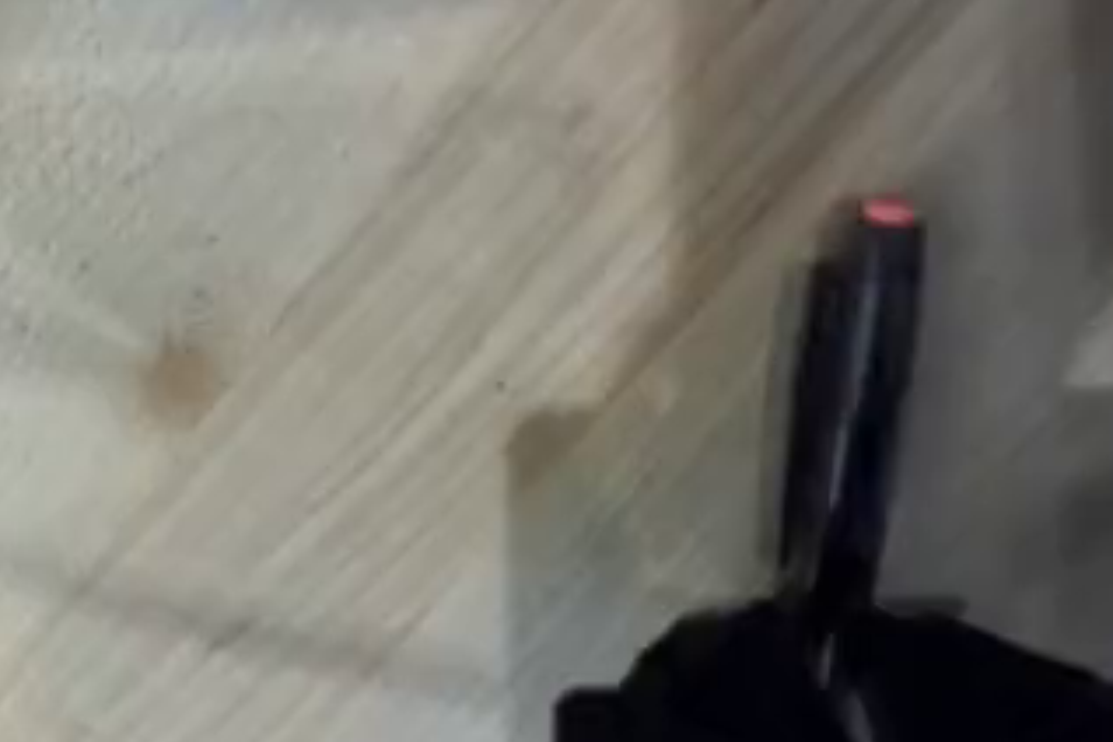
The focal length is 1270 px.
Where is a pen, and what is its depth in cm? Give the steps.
Location: (845, 379)
Endpoints: (809, 637), (880, 198)
Apparent size = √((880 − 809)² + (637 − 198)²) = 445 px
Physical size ≈ 7.0 cm
Distance = focal length × physical size / apparent size = 1270 × 7.0 / 445 = 20.0 cm
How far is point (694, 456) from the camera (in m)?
0.193
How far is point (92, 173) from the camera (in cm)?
17.0
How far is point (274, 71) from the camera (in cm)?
16.5
